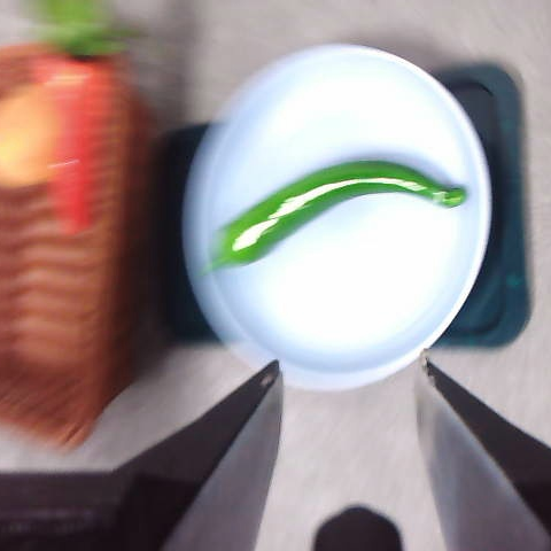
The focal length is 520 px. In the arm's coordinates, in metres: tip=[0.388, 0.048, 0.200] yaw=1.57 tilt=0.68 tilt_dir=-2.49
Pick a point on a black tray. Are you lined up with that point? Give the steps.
Black tray: at (493, 316)
Spot straight below the gripper: (498, 374)
Error right in the image ≈ 0.000 m
Error up in the image ≈ 0.032 m
Image right, in the arm's axes = (cos(yaw), sin(yaw)) = (cos(1.57), sin(1.57)) = (0.001, 1.000)
Image up, in the arm's axes = (-sin(yaw), cos(yaw)) = (-1.000, 0.001)
Move = error right * image right + error up * image up = 0.000 * (0.001, 1.000) + 0.032 * (-1.000, 0.001) = (-0.032, 0.000) m
Target = tip + move = (0.388, 0.048) + (-0.032, 0.000) = (0.356, 0.048) m
Distance to move = sqrt((-0.032)^2 + 0.000^2) = 0.032 m
Lined up (within 0.02 m)? 0.032 >= 0.02, so no
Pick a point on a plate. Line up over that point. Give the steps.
Plate: at (367, 284)
Spot straight below the gripper: (498, 374)
Error right in the image ≈ -0.073 m
Error up in the image ≈ 0.053 m
Image right, in the arm's axes = (cos(yaw), sin(yaw)) = (cos(1.57), sin(1.57)) = (0.001, 1.000)
Image up, in the arm's axes = (-sin(yaw), cos(yaw)) = (-1.000, 0.001)
Move = error right * image right + error up * image up = -0.073 * (0.001, 1.000) + 0.053 * (-1.000, 0.001) = (-0.053, -0.073) m
Target = tip + move = (0.388, 0.048) + (-0.053, -0.073) = (0.335, -0.025) m
Distance to move = sqrt((-0.053)^2 + (-0.073)^2) = 0.090 m
Lined up before moving (within 0.02 m)? 0.090 >= 0.02, so no
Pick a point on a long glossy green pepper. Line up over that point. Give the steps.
Long glossy green pepper: at (250, 235)
Spot straight below the gripper: (498, 374)
Error right in the image ≈ -0.139 m
Error up in the image ≈ 0.082 m
Image right, in the arm's axes = (cos(yaw), sin(yaw)) = (cos(1.57), sin(1.57)) = (0.001, 1.000)
Image up, in the arm's axes = (-sin(yaw), cos(yaw)) = (-1.000, 0.001)
Move = error right * image right + error up * image up = -0.139 * (0.001, 1.000) + 0.082 * (-1.000, 0.001) = (-0.082, -0.139) m
Target = tip + move = (0.388, 0.048) + (-0.082, -0.139) = (0.306, -0.091) m
Distance to move = sqrt((-0.082)^2 + (-0.139)^2) = 0.161 m
Lined up before moving (within 0.02 m)? 0.161 >= 0.02, so no
